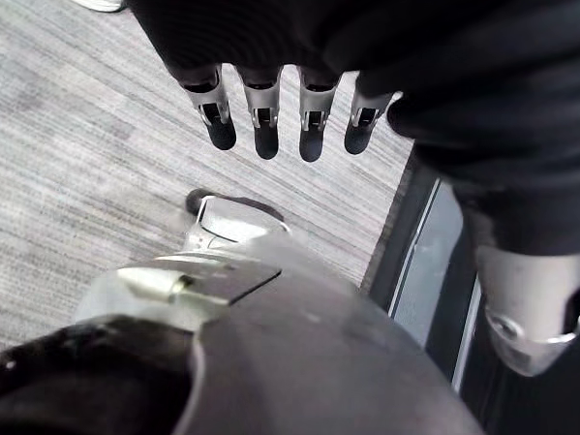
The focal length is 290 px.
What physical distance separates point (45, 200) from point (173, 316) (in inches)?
20.74

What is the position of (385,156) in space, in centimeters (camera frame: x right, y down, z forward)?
(24.1, -15.3, 73.3)

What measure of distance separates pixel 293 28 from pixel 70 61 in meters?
0.633

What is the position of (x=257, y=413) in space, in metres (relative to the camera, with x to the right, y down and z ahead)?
(-0.009, 0.056, 0.083)

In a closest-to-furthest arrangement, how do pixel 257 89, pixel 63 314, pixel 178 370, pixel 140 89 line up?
pixel 178 370
pixel 257 89
pixel 63 314
pixel 140 89

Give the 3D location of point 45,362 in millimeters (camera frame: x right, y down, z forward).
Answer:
(-72, 43, 89)

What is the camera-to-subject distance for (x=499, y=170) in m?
0.064

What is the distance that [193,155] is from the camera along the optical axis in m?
0.579

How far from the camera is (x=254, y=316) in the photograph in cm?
12.8

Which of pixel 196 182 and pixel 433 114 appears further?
pixel 196 182

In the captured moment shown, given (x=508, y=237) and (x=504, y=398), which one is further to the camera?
(x=504, y=398)

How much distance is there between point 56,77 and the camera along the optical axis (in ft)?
1.696

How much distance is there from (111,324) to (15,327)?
1.762 feet

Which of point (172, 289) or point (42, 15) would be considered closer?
point (172, 289)

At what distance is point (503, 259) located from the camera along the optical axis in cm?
8.0

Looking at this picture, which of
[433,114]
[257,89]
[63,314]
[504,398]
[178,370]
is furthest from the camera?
[504,398]

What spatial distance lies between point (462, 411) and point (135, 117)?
24.20 inches

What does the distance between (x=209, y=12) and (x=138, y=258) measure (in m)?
0.545

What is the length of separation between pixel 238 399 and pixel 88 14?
2.298ft

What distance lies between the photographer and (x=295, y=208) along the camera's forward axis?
0.642 m

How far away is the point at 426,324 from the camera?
1.864 feet

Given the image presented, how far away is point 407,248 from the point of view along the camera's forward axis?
589mm

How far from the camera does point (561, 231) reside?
67 mm
